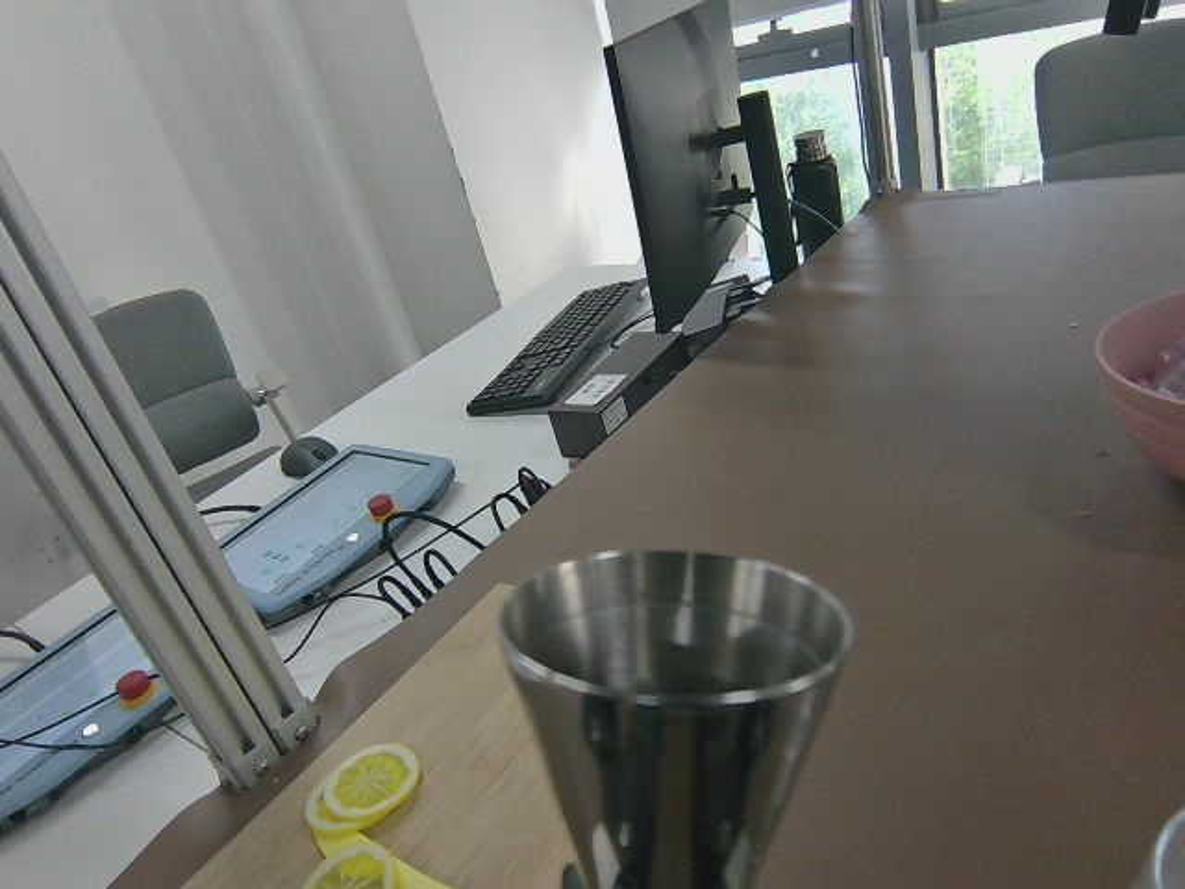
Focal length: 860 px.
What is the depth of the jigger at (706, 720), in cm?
19.3
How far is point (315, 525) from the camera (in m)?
1.049
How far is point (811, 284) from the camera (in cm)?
110.4
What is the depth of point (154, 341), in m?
2.107
